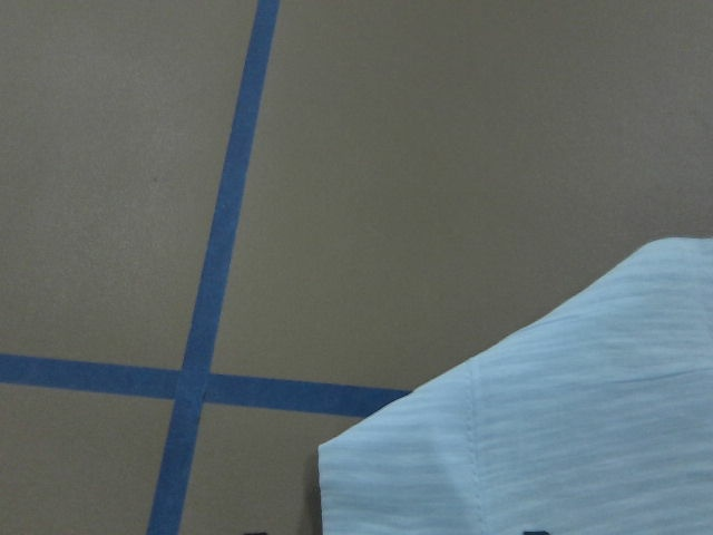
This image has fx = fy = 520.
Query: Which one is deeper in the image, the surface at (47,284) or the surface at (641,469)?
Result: The more distant is the surface at (47,284).
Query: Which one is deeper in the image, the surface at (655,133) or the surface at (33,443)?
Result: The more distant is the surface at (655,133).
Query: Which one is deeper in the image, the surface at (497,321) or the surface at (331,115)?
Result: The more distant is the surface at (331,115).
